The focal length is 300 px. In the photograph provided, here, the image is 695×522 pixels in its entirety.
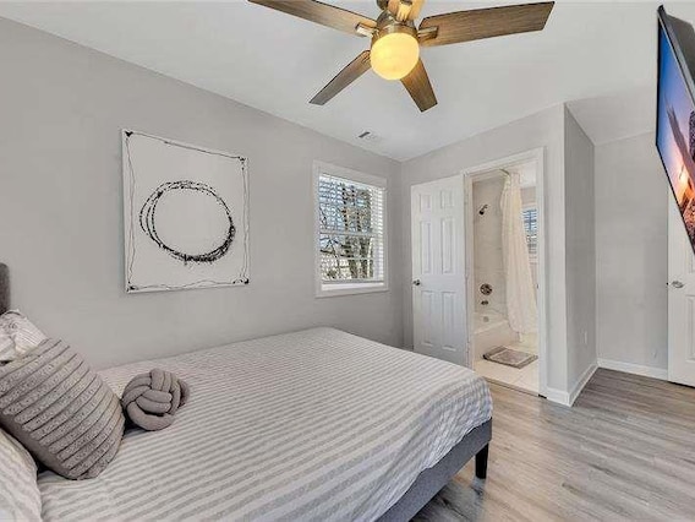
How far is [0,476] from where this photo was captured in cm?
64

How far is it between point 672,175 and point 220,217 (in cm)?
241

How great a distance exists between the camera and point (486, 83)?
7.20ft

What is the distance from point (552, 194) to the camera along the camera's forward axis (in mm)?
2461

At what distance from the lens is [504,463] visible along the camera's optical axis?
1.72m

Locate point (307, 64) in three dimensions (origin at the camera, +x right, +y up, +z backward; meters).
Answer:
(-0.26, 1.30, -2.00)

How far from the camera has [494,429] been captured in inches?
81.6

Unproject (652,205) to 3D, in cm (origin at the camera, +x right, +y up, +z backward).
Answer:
(299, 54, -289)

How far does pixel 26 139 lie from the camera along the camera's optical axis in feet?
5.39

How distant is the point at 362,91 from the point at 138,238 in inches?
74.3

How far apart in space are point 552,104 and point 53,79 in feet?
11.1

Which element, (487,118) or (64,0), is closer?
(64,0)

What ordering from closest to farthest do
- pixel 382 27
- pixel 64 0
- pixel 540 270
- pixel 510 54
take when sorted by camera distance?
pixel 382 27 < pixel 64 0 < pixel 510 54 < pixel 540 270

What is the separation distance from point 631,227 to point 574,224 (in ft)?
3.28

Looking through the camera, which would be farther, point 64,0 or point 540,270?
point 540,270

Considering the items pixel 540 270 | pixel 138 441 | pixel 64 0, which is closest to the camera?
pixel 138 441

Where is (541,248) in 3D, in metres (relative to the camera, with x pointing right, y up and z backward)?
(1.65, 0.11, -2.53)

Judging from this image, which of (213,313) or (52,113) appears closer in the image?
(52,113)

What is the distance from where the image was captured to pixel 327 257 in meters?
3.16

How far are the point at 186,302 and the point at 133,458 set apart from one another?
1342mm

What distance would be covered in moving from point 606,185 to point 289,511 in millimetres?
4036

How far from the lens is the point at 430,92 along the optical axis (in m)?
1.77

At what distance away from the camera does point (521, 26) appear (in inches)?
50.4
